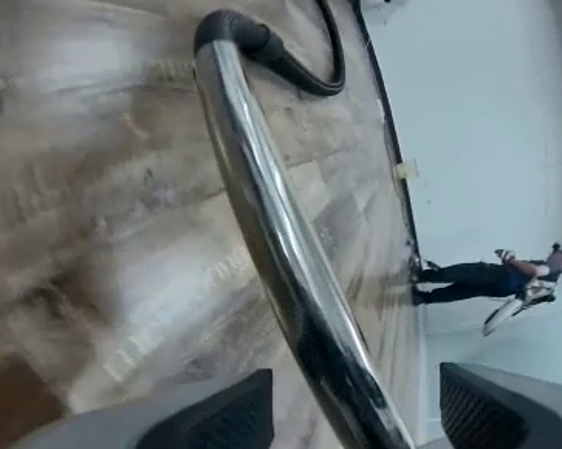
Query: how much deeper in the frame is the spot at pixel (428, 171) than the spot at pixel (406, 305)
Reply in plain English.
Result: Just about 4.3 ft.
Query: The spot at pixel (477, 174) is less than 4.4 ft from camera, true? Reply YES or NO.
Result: NO.
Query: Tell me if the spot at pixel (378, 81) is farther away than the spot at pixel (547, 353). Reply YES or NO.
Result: YES.
